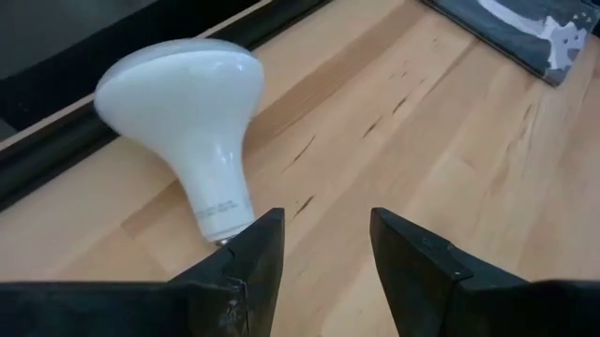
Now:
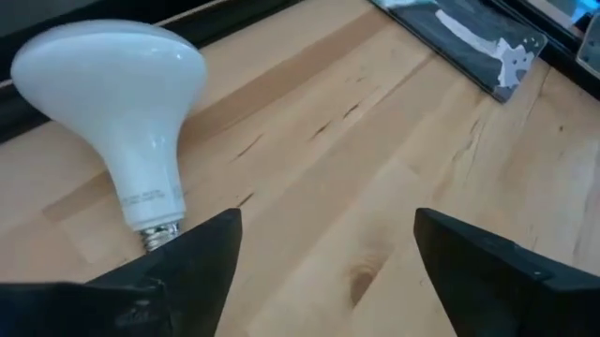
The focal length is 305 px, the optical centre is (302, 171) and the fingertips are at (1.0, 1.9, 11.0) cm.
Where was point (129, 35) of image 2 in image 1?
[196, 53]
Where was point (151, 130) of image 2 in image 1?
[220, 143]
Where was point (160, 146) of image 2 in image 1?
[229, 159]
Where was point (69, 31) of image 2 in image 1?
[143, 56]
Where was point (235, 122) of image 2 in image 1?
[288, 125]
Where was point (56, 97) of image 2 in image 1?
[135, 120]
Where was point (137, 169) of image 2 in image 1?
[209, 181]
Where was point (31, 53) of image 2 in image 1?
[112, 82]
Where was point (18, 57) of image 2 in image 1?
[100, 87]
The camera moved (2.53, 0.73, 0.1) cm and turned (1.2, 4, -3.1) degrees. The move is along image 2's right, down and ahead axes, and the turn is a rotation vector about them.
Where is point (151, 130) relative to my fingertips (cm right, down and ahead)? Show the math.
In image 1: (220, 143)
Lens distortion: small
With the camera's turn undone = (220, 143) rotated by (-1.2, -4, 3.1) degrees = (198, 144)
Disparity in x = 198 − 151 = 47 px
Pixels from centre = 198 − 302 = -104 px
Depth = (focal length × move right − pixels from centre × move ahead) / disparity = (305 × 2.53 − (-104) × 0.1) / 47 = (771.65 − (-10.4)) / 47 = 782.05 / 47 = 16.6 cm
Right of the camera = (x − centre x) × depth / focal length = (151 − 302) × 16.6 / 305 = -8.2 cm
Down from the camera = (y − centre y) × depth / focal length = (130 − 171) × 16.6 / 305 = -2.2 cm
From the fingertips = (right, down, depth) − fingertips = (-8.2, -2.2, 16.6) − (1.0, 1.9, 11.0) = (-9.2, -4.1, 5.6) cm
Between the fingers? no
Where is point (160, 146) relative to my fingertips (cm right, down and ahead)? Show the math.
In image 1: (229, 159)
Lens distortion: small
With the camera's turn undone = (229, 159) rotated by (-1.2, -4, 3.1) degrees = (207, 161)
Disparity in x = 207 − 160 = 47 px
Pixels from centre = 207 − 302 = -95 px
Depth = (focal length × move right − pixels from centre × move ahead) / disparity = (305 × 2.53 − (-95) × 0.1) / 47 = (771.65 − (-9.5)) / 47 = 781.15 / 47 = 16.6 cm
Right of the camera = (x − centre x) × depth / focal length = (160 − 302) × 16.6 / 305 = -7.7 cm
Down from the camera = (y − centre y) × depth / focal length = (146 − 171) × 16.6 / 305 = -1.4 cm
From the fingertips = (right, down, depth) − fingertips = (-7.7, -1.4, 16.6) − (1.0, 1.9, 11.0) = (-8.7, -3.3, 5.6) cm
Between the fingers? no
